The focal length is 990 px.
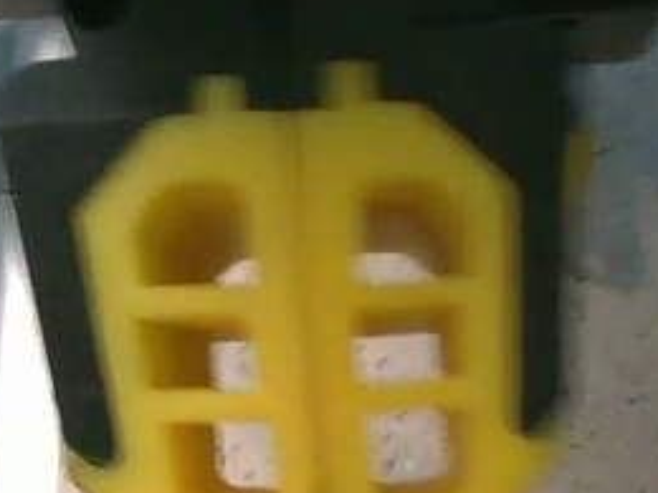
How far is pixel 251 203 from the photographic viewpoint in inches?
3.63

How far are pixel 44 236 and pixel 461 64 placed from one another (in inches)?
1.63

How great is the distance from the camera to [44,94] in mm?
93

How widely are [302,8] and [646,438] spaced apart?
222 mm

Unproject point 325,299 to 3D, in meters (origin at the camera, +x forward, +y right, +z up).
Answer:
(0.093, 0.000, -0.005)

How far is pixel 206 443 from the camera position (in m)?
0.102

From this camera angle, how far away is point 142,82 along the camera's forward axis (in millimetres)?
92

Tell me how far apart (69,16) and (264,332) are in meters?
0.034

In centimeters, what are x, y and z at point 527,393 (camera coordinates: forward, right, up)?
(9.6, 2.0, -1.4)

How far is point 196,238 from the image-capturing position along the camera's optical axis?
100 millimetres

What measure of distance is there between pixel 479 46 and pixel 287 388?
36mm

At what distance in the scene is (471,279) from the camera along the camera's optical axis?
9.3 centimetres

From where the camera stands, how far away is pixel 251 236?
9.4cm

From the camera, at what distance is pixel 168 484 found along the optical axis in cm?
9.8

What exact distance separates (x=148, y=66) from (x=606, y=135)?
247 mm

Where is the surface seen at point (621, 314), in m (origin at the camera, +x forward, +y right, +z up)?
(0.292, 0.087, -0.020)

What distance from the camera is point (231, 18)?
3.66 inches
